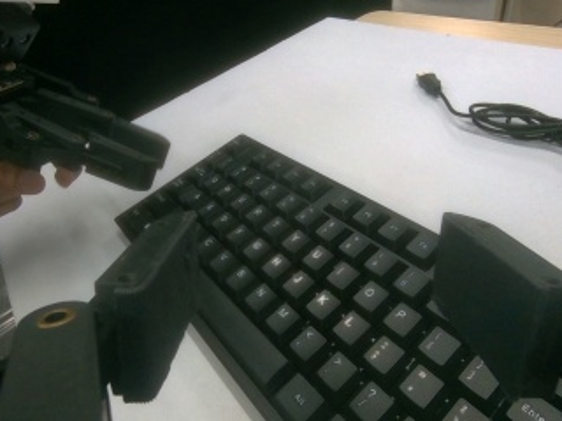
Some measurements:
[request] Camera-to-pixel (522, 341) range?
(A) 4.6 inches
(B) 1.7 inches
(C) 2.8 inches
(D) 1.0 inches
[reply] C
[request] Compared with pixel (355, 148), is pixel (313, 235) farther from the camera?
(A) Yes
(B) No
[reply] B
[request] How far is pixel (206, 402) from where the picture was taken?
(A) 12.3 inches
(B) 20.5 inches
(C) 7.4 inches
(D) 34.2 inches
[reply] C
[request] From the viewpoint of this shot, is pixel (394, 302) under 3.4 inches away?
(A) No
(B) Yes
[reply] A
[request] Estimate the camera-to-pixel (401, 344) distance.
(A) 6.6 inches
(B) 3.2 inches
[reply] A
